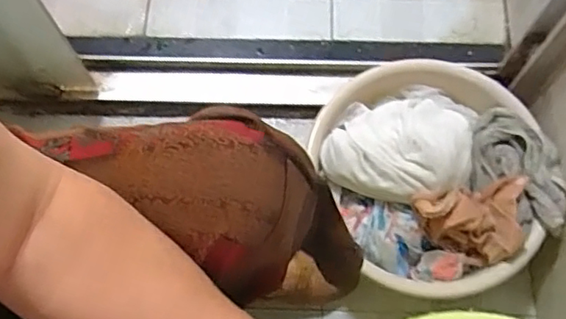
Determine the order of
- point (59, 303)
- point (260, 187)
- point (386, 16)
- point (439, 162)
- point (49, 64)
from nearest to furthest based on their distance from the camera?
point (59, 303) < point (260, 187) < point (439, 162) < point (49, 64) < point (386, 16)

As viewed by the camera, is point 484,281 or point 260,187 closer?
point 260,187

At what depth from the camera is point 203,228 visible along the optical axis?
14.08 inches

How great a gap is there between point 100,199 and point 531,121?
0.618 meters

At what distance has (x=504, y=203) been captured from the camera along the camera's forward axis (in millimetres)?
722

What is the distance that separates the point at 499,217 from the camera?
71.4 cm

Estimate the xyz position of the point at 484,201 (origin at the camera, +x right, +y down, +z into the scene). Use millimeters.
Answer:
(258, 53, 740)

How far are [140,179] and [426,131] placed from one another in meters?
0.434

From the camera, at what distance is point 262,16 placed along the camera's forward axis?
951 mm

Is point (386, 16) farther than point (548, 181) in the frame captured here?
Yes

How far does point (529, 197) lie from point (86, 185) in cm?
57.7

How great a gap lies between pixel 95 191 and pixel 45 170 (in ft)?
0.102

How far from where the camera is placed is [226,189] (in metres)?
0.355

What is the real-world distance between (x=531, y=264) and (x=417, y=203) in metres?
0.187

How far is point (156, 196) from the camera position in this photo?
0.361m

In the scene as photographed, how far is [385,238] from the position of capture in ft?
2.375

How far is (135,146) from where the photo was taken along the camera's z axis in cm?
37.5

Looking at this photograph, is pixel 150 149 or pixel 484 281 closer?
pixel 150 149

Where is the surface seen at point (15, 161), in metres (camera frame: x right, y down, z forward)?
(-0.146, 0.001, 0.315)

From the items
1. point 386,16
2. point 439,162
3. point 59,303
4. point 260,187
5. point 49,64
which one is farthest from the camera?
point 386,16

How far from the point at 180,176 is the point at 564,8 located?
57.2cm

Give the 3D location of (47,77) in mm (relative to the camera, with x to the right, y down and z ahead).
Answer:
(-340, -118, 833)

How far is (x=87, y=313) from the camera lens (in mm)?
322
